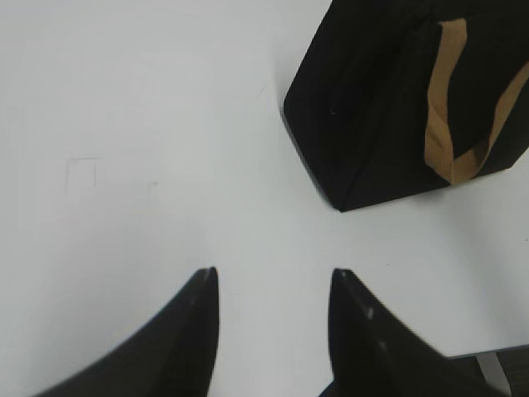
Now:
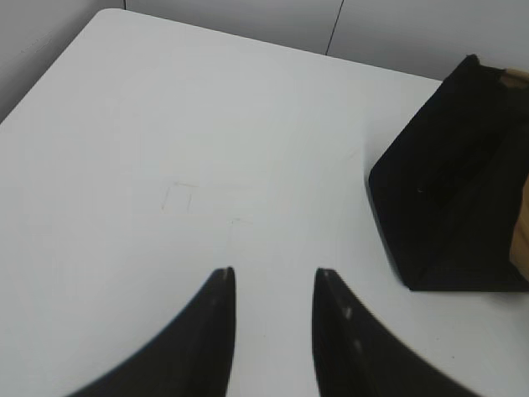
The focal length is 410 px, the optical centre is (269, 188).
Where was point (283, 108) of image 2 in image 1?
[179, 49]
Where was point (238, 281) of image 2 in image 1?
[169, 247]
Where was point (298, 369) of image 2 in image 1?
[248, 317]
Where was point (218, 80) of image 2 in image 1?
[97, 30]
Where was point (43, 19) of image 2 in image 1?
out of view
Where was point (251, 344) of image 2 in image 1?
hidden
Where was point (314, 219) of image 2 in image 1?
[236, 164]
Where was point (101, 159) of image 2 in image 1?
out of view
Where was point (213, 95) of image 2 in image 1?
[95, 48]
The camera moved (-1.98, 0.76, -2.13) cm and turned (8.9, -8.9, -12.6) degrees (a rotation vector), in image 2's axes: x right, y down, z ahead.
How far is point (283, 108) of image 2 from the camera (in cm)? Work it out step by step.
Match in image 1: (179, 49)
Lens distortion: small
Without the rotation = (179, 49) rotated by (-8.9, 8.9, 12.6) degrees = (270, 110)
Disparity in x = 270 - 283 = -13 px
Pixels from centre = 270 - 269 = 1 px
Depth = (focal length × move right - pixels from centre × move ahead) / disparity = (410 × (-1.98) - 1 × (-2.13)) / (-13) = (-811.8 - (-2.13)) / (-13) = -809.67 / (-13) = 62.3 cm
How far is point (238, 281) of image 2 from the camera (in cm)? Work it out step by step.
Match in image 1: (169, 247)
Lens distortion: small
Without the rotation = (169, 247) rotated by (-8.9, 8.9, 12.6) degrees = (215, 294)
Disparity in x = 215 - 238 = -23 px
Pixels from centre = 215 - 269 = -54 px
Depth = (focal length × move right - pixels from centre × move ahead) / disparity = (410 × (-1.98) - (-54) × (-2.13)) / (-23) = (-811.8 - 115.02) / (-23) = -926.82 / (-23) = 40.3 cm
